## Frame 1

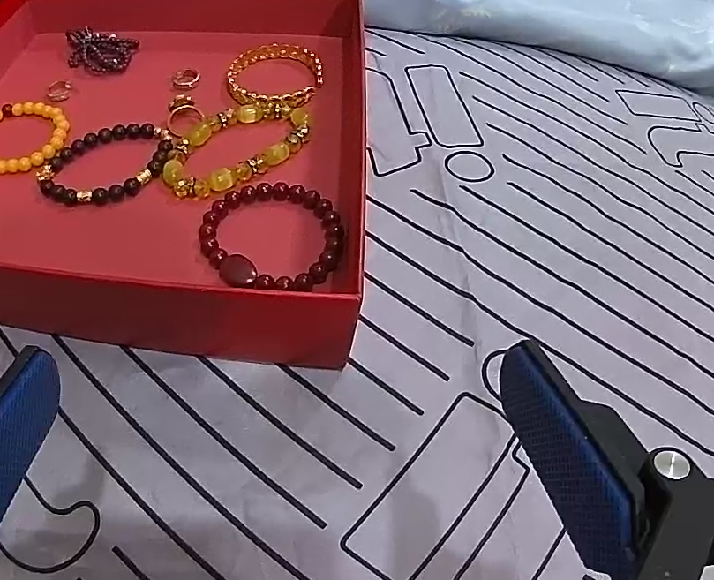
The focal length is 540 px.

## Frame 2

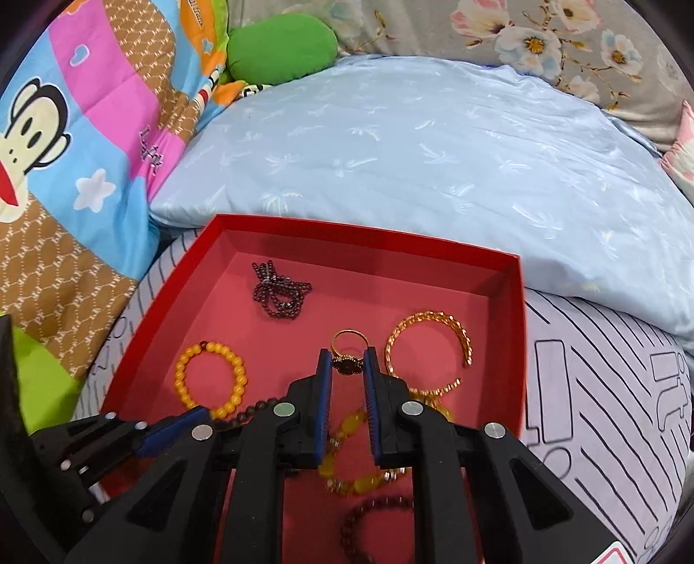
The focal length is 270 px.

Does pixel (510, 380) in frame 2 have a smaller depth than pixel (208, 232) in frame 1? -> Yes.
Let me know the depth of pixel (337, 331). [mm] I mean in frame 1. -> 182 mm.
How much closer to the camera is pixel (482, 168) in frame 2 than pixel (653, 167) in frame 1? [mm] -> 71 mm.
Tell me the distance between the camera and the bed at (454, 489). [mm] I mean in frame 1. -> 188 mm.
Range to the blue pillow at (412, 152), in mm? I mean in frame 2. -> 251 mm.
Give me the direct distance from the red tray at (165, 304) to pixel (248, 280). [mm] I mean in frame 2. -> 76 mm.
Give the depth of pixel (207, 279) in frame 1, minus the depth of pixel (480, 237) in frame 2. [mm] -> 47 mm.
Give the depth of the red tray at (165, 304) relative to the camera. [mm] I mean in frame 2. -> 173 mm.
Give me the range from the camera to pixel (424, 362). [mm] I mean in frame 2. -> 165 mm.
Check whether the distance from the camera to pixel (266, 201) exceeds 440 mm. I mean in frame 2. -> No.
